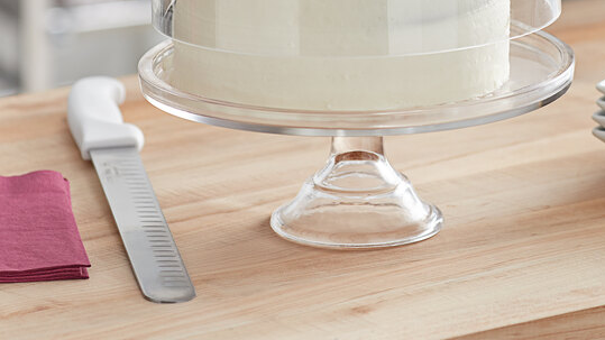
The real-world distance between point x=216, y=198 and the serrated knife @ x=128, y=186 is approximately seven centimetres.
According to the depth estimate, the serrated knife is one hundred forty-two centimetres from the camera.
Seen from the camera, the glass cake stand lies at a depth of one hundred thirty-nine centimetres.
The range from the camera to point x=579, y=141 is one hundred fifty-three centimetres.
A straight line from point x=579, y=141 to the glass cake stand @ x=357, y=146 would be twenty-four centimetres long.
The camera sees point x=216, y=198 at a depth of one hundred forty-three centimetres.
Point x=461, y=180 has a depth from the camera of one hundred forty-six centimetres.
